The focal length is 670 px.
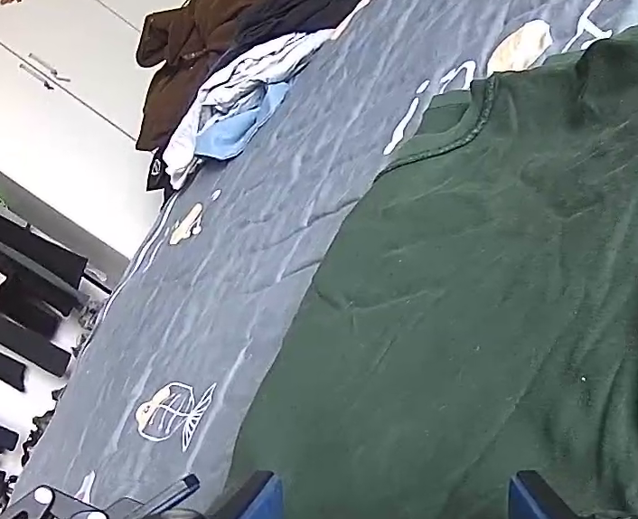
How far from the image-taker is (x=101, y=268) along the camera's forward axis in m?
2.372

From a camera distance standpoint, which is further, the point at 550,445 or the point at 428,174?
the point at 428,174

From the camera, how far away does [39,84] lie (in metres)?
2.198

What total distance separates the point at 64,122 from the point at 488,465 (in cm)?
231.8

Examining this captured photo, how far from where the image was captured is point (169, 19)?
1.482 m

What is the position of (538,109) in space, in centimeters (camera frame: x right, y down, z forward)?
(10.7, -7.6, 31.5)

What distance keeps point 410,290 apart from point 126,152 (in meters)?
2.231

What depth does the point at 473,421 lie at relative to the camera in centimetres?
21.1

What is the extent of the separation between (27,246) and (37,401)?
2.124ft

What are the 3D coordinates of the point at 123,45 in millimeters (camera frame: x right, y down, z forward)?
(-756, -821, 2401)

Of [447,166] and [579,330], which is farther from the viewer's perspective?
[447,166]

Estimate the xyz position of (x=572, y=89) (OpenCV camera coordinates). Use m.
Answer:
(0.118, -0.083, 0.295)

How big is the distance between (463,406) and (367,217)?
160 mm

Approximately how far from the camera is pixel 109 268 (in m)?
2.359

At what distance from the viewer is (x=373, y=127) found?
0.545 meters

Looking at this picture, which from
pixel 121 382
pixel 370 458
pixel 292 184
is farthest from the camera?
pixel 121 382

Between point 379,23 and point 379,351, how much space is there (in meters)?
0.557

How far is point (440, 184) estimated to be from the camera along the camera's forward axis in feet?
1.092

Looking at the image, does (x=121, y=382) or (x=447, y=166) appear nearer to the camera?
(x=447, y=166)

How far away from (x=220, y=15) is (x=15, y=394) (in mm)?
1654

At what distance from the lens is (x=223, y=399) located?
1.546ft

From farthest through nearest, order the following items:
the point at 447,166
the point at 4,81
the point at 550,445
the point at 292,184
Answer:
the point at 4,81 > the point at 292,184 > the point at 447,166 > the point at 550,445

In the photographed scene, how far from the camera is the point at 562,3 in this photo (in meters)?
0.416
